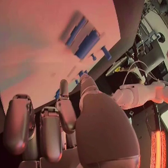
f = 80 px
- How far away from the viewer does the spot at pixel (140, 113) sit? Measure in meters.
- About 2.435 m from the camera.
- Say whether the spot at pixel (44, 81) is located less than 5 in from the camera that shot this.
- Nope.
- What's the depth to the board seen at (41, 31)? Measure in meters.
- It's about 0.095 m away.
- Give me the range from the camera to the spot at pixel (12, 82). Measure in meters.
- 0.107 m from the camera.
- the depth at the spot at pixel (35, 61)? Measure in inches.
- Somewhere near 5.0 in.
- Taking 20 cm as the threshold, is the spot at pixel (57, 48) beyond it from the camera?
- Nope.
